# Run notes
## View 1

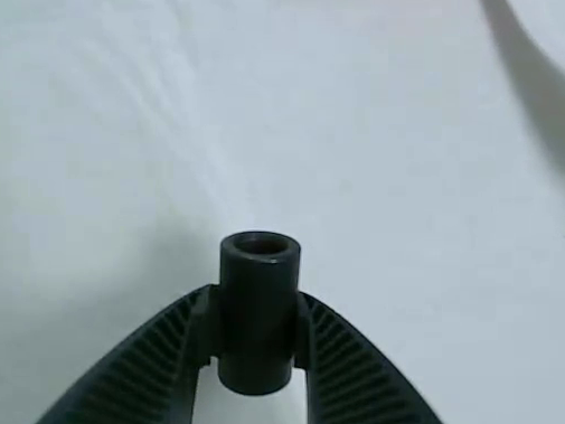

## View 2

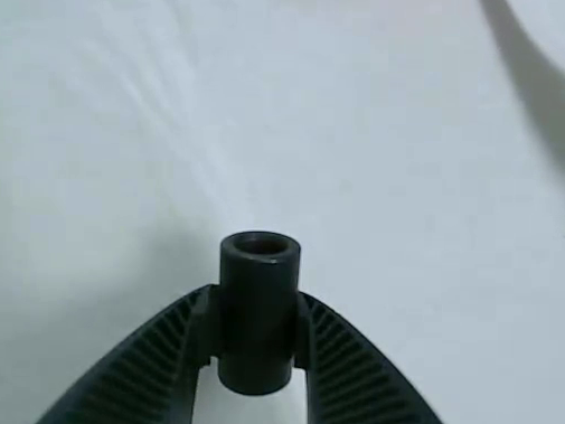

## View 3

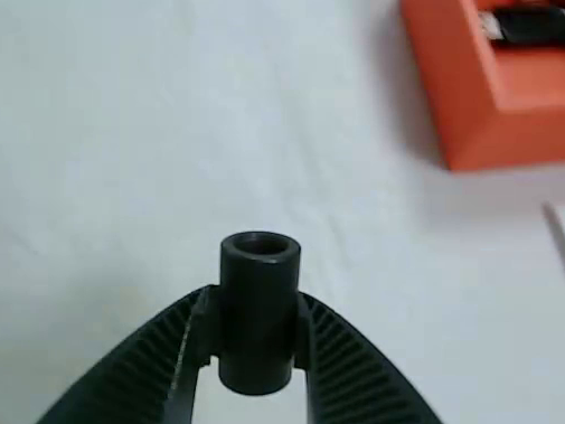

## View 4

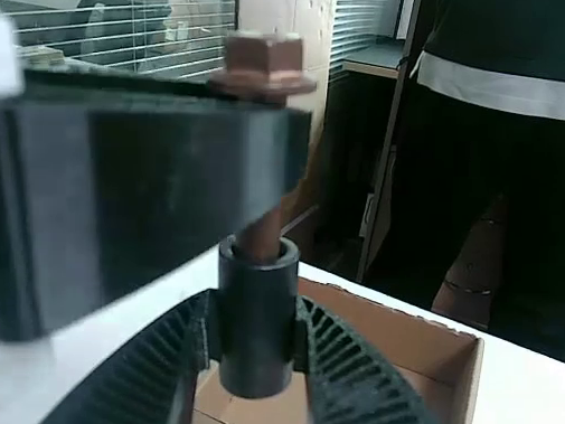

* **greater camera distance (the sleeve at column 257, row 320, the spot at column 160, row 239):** sleeve at column 257, row 320
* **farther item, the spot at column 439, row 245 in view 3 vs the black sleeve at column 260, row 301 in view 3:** spot at column 439, row 245 in view 3
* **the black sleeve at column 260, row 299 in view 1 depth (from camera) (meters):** 0.119
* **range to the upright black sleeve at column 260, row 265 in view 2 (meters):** 0.116
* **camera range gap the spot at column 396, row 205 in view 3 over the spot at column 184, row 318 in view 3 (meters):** 0.110
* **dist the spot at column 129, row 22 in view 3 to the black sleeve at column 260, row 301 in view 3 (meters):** 0.189
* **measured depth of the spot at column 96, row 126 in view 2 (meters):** 0.157
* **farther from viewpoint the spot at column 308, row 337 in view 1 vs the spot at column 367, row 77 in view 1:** spot at column 367, row 77 in view 1
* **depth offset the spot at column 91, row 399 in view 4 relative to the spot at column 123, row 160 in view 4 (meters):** 0.029
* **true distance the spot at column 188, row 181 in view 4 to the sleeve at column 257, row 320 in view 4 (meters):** 0.060
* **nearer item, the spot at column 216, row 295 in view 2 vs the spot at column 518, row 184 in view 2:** spot at column 216, row 295 in view 2
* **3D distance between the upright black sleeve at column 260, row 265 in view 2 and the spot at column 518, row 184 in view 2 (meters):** 0.100
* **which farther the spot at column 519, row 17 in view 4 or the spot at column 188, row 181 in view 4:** spot at column 519, row 17 in view 4
